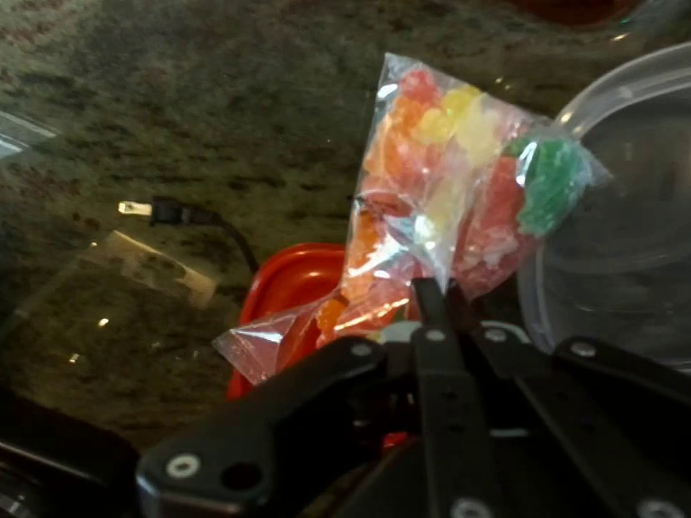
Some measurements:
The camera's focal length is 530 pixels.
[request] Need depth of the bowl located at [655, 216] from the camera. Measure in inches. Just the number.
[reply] 12.2
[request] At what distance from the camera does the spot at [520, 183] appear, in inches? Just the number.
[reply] 6.1
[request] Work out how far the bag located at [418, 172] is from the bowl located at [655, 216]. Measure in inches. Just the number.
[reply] 8.4
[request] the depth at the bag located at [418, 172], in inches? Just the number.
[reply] 6.5
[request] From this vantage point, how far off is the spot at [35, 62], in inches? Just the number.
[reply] 12.1
